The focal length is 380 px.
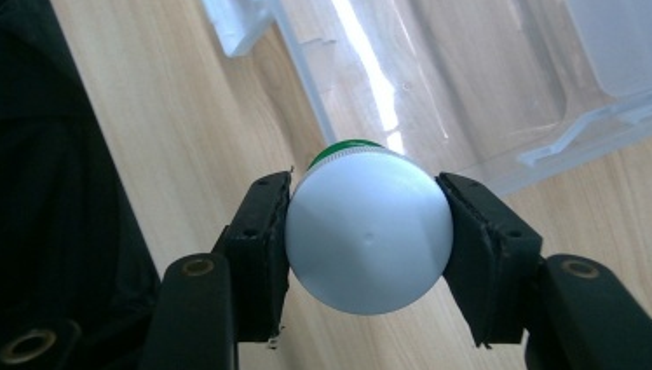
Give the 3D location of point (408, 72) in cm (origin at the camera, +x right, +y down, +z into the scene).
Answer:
(6.1, -8.3, 27.6)

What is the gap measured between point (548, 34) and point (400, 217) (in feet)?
0.881

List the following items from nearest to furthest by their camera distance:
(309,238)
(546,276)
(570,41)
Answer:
1. (546,276)
2. (309,238)
3. (570,41)

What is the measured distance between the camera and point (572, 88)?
0.905 feet

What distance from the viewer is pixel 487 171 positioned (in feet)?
0.907

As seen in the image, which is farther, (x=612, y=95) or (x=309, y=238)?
(x=612, y=95)

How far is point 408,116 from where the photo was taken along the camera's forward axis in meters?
0.276

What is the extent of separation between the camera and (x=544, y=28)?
0.276 meters

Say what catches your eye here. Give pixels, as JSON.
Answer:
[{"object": "green collar", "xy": [346, 143]}]

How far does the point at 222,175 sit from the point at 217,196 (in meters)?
0.016

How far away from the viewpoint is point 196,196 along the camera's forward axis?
27.7 centimetres

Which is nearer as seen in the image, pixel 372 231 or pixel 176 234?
pixel 372 231

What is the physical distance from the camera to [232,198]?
10.91 inches

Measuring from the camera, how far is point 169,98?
0.277 m

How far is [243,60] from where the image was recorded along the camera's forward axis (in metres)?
0.277

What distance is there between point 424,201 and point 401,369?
0.233 meters

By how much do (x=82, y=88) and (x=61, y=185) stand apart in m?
0.095

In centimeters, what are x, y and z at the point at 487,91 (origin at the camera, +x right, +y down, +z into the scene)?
(11.9, -6.9, 27.6)
